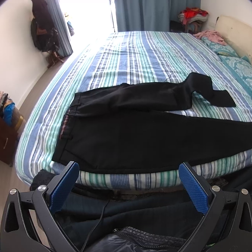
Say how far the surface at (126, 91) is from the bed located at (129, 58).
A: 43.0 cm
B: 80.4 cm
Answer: A
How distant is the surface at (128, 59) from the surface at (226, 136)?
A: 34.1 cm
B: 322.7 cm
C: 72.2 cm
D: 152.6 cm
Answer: C
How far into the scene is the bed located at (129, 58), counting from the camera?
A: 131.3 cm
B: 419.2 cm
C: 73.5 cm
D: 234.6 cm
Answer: C
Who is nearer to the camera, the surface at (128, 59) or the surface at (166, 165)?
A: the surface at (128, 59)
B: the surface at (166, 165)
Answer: B
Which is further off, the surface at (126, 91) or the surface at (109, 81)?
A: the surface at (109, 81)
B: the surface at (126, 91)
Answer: A
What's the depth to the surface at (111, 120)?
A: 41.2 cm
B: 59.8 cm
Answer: A
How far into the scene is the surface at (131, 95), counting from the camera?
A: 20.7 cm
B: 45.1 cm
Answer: B
